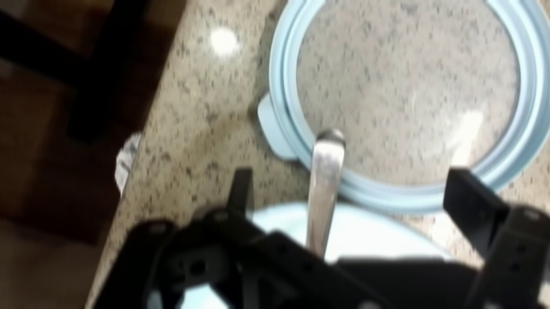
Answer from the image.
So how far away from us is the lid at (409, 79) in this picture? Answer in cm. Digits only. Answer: 24.3
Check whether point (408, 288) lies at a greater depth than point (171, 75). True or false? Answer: false
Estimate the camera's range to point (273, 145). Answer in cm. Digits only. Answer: 23.2
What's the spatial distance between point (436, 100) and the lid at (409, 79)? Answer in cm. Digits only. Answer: 2.3
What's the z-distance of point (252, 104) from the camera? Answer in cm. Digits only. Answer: 24.7
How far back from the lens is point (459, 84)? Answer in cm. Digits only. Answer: 24.1
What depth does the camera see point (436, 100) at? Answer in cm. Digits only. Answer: 24.1
